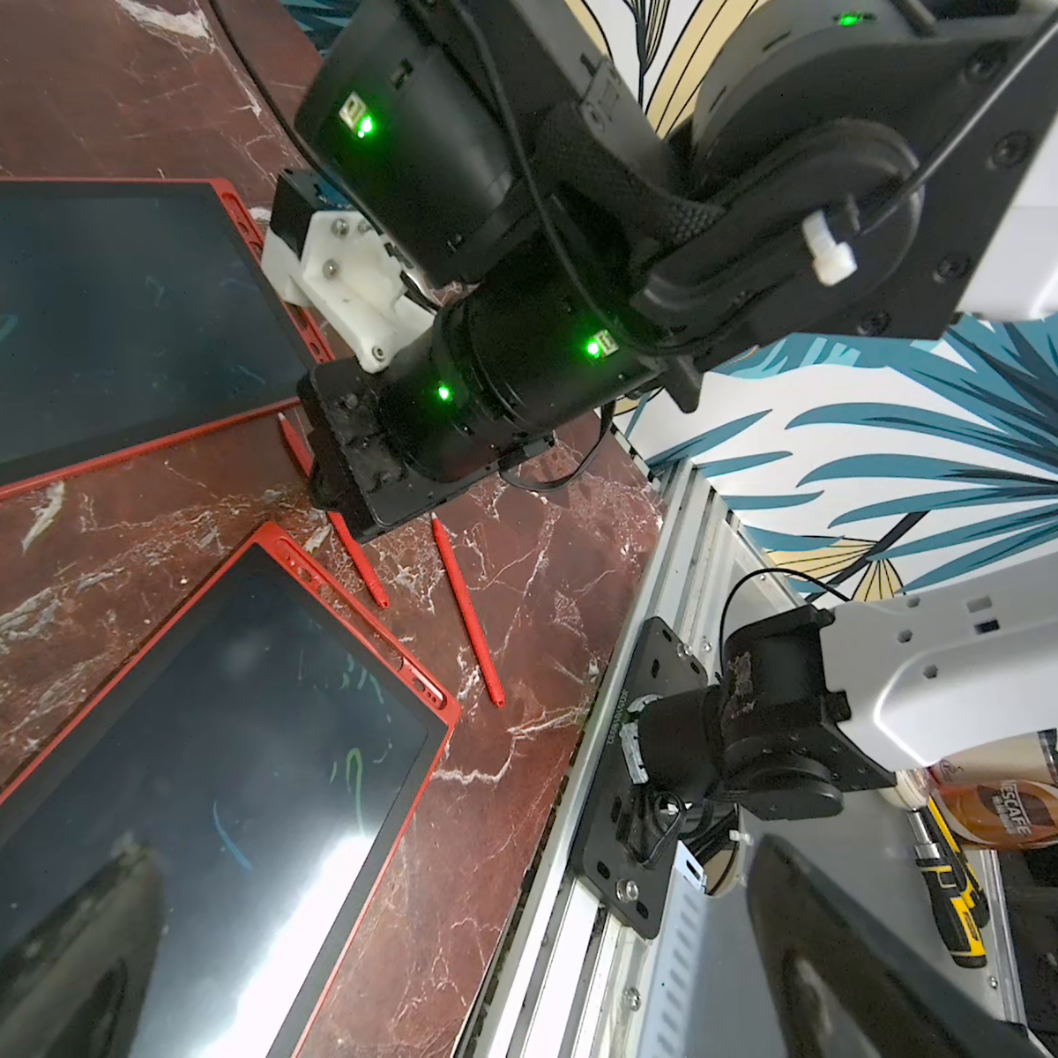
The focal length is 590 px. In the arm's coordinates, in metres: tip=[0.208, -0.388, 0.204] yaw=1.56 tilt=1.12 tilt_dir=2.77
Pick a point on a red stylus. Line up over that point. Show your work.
Red stylus: pixel (441, 534)
Spot straight below the gripper: (159, 882)
Error right in the image: about 0.123 m
Error up in the image: about 0.180 m
Image right, in the arm's axes = (cos(yaw), sin(yaw)) = (cos(1.56), sin(1.56)) = (0.011, 1.000)
Image up, in the arm's axes = (-sin(yaw), cos(yaw)) = (-1.000, 0.011)
Move = error right * image right + error up * image up = 0.123 * (0.011, 1.000) + 0.180 * (-1.000, 0.011) = (-0.179, 0.125) m
Goal = tip + move = (0.208, -0.388) + (-0.179, 0.125) = (0.029, -0.263) m
Length of the move = sqrt((-0.179)^2 + 0.125^2) = 0.218 m
Already lined up (within 0.02 m)? 0.218 >= 0.02, so no
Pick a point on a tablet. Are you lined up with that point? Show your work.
Tablet: pixel (29, 328)
Spot straight below the gripper: (159, 882)
Error right in the image: about -0.106 m
Error up in the image: about 0.204 m
Image right, in the arm's axes = (cos(yaw), sin(yaw)) = (cos(1.56), sin(1.56)) = (0.011, 1.000)
Image up, in the arm's axes = (-sin(yaw), cos(yaw)) = (-1.000, 0.011)
Move = error right * image right + error up * image up = -0.106 * (0.011, 1.000) + 0.204 * (-1.000, 0.011) = (-0.205, -0.104) m
Goal = tip + move = (0.208, -0.388) + (-0.205, -0.104) = (0.003, -0.492) m
Length of the move = sqrt((-0.205)^2 + (-0.104)^2) = 0.230 m
Lined up (within 0.02 m)? 0.230 >= 0.02, so no
